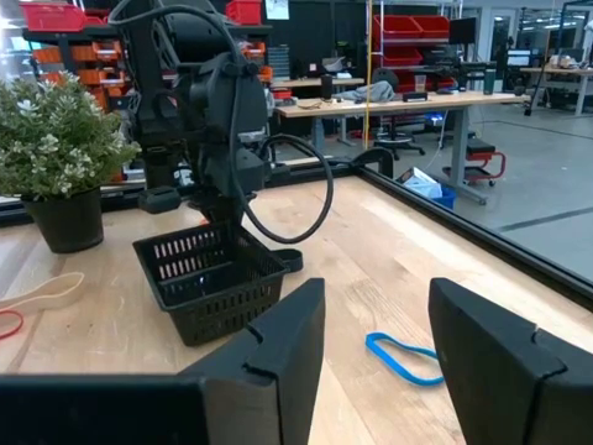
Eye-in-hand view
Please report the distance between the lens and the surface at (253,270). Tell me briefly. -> About 17.1 inches from the camera.
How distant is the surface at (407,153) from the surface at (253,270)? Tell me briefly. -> Around 150.1 inches.
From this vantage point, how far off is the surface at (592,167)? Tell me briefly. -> Estimated at 138.6 inches.
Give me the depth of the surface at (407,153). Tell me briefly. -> Somewhere near 156.9 inches.
